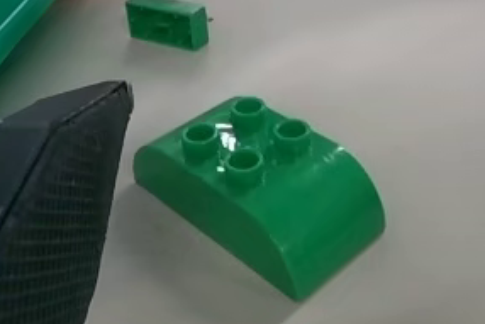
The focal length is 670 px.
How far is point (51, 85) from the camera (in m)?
0.238
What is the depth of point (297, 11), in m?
0.280
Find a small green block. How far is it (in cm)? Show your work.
Pixel: (161, 21)
Edges: (163, 43), (171, 0)
Size in pixels = sqrt((171 - 163)^2 + (43 - 0)^2) = 44 px
Real size ≈ 1.7 cm
Distance = focal length * real size / size in pixels = 670 * 1.7 / 44 = 25.9 cm
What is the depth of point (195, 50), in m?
0.256
